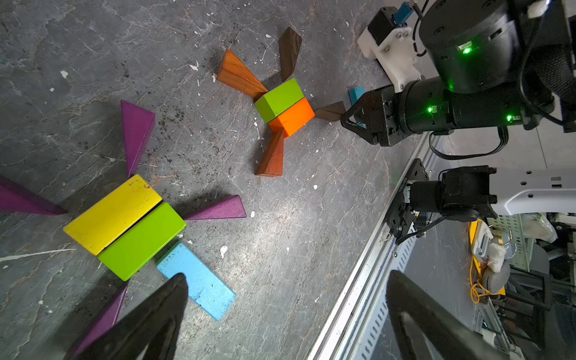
Relative to my fingers, the green brick at x=141, y=241 is on my left.
Laterally, the yellow brick at x=112, y=214 lies away from the gripper tips by 5.6 inches left.
The distance from the camera to the yellow brick at x=112, y=214 comes out to 6.4 inches.
Right now, the light-blue bar is 6.0 inches from the gripper tips.
The approach-axis offset between the TCP and the green brick at x=141, y=241 is 2.6 inches.
